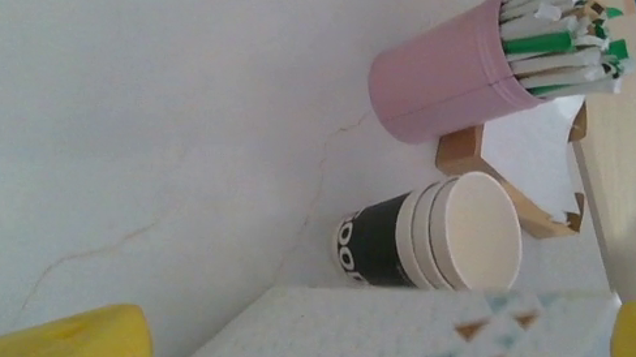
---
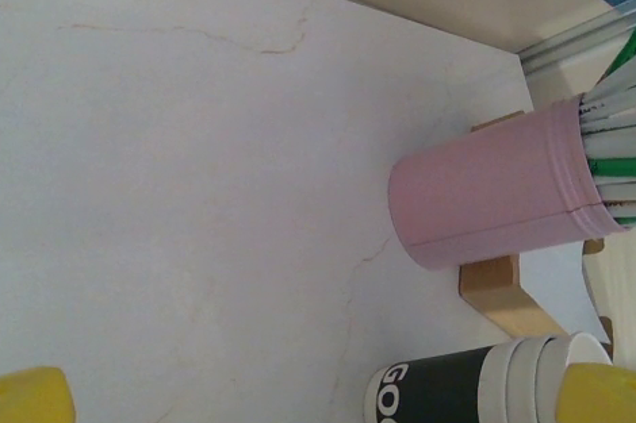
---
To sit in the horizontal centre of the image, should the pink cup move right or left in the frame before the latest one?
left

